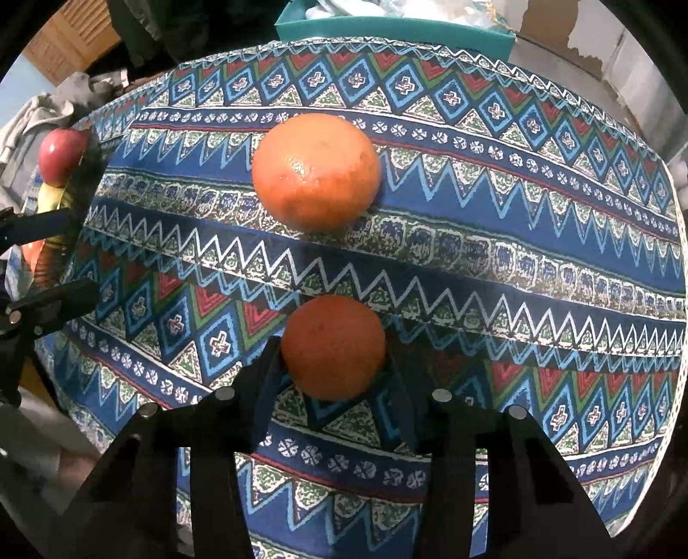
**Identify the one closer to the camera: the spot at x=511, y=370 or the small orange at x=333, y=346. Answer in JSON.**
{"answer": "small orange at x=333, y=346"}

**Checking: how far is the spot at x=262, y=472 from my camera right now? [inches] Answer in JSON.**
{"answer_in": 4.5}

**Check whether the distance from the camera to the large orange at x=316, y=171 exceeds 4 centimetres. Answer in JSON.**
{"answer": true}

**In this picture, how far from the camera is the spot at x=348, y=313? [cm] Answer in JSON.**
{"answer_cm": 10.3}

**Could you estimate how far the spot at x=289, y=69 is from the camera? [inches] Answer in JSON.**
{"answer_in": 6.8}

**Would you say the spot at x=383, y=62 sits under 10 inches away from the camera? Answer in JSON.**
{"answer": true}

